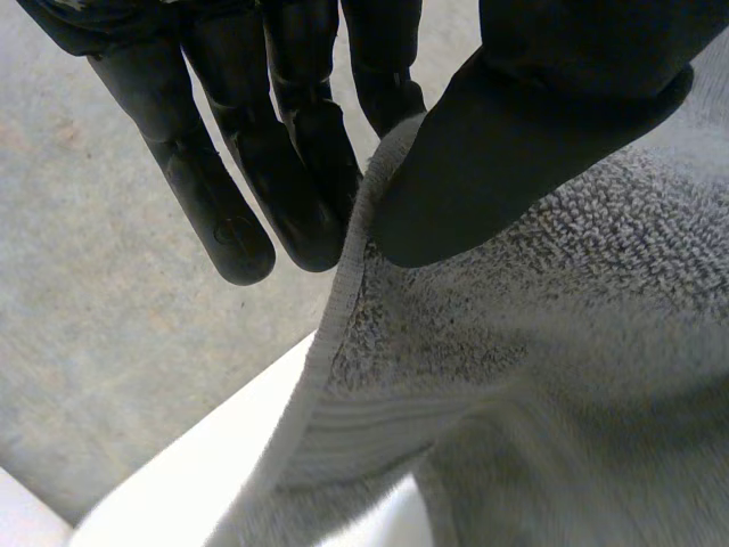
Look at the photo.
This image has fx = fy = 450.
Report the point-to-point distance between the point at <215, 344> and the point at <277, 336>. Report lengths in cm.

9 cm

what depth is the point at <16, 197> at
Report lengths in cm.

54 cm

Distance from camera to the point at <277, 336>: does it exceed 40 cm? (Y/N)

Y

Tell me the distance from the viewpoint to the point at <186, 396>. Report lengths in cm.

64 cm

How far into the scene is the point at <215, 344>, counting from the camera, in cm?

65 cm

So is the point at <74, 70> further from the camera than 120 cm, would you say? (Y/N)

N

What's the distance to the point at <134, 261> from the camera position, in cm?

60 cm

